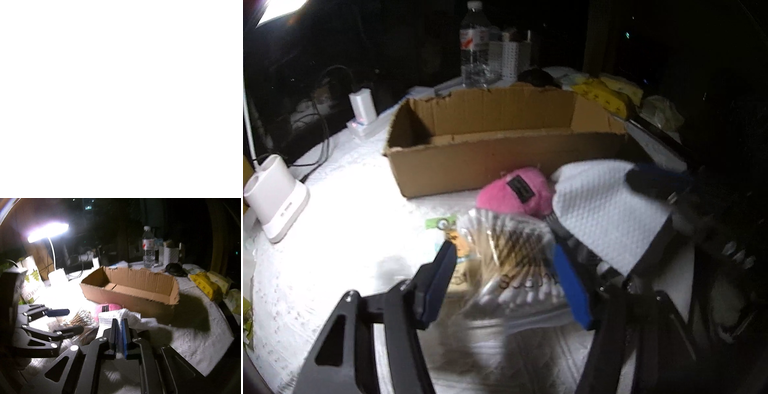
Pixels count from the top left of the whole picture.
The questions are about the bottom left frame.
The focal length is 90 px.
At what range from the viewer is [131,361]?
13.4 cm

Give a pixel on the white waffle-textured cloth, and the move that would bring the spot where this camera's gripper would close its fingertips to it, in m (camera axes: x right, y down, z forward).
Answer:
(128, 315), offset (0.013, -0.006, 0.020)

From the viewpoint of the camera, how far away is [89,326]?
0.165 metres

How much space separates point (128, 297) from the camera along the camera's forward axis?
0.607ft

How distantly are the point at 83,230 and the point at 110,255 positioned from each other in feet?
0.789

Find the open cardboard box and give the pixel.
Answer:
(135, 294)

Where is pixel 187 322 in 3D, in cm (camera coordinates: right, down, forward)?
(17.0, 6.5, 17.9)

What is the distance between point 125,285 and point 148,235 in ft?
0.927

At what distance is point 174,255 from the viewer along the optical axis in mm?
411

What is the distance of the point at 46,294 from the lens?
339mm

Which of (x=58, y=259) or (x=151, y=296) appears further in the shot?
(x=58, y=259)

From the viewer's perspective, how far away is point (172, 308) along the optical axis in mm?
148

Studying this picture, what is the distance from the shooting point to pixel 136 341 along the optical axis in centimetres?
7.4

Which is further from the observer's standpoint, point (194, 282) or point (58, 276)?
point (58, 276)

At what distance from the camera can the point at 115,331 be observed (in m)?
0.094

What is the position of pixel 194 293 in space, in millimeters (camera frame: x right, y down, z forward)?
(271, -10, 256)

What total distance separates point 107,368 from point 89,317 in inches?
4.26

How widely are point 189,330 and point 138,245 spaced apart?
545 mm

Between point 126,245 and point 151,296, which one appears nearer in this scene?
point 151,296
